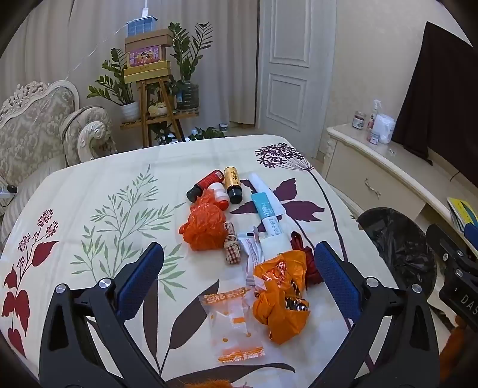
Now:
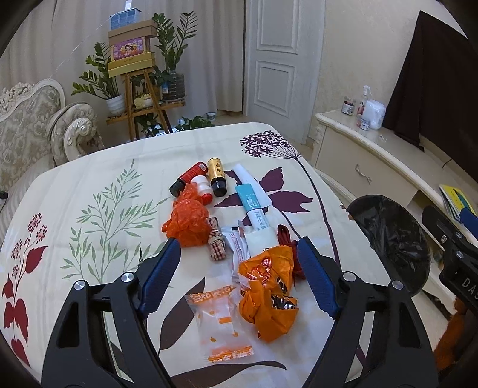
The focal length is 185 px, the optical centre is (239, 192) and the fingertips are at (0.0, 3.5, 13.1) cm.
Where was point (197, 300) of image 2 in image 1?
[210, 301]
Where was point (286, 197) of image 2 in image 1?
[299, 206]
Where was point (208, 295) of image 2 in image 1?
[222, 297]
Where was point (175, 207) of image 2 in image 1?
[193, 211]
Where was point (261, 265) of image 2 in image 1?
[276, 267]
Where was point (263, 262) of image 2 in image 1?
[278, 265]
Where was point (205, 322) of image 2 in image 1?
[218, 322]
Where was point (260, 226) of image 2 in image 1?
[275, 232]
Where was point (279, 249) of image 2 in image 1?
[293, 253]
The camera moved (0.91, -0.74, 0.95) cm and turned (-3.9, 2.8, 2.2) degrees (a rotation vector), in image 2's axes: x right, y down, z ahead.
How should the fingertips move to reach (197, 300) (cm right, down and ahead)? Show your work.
Same point in image 1: (210, 301)
Lens distortion: too large to triangulate
Estimated depth ≈ 15.2 cm
Right of the camera ≈ -4.1 cm
Down from the camera ≈ 10.3 cm
From the fingertips = (right, down, depth) - fingertips = (-4.1, 10.3, 15.2) - (0.0, 3.5, 13.1) = (-4.1, 6.8, 2.1) cm
Between the fingers? no
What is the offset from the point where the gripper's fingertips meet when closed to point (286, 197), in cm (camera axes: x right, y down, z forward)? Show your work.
Same point in image 1: (299, 206)
Lens distortion: small
Without the rotation = (299, 206) rotated by (3.9, -2.8, -2.2) degrees = (289, 191)
Parallax in y = 191 - 197 = -6 px, too small to triangulate
Estimated depth ≈ 26.3 cm
Right of the camera ≈ 6.8 cm
Down from the camera ≈ 0.6 cm
From the fingertips = (right, down, depth) - fingertips = (6.8, 0.6, 26.3) - (0.0, 3.5, 13.1) = (6.8, -2.9, 13.2) cm
Between the fingers? no
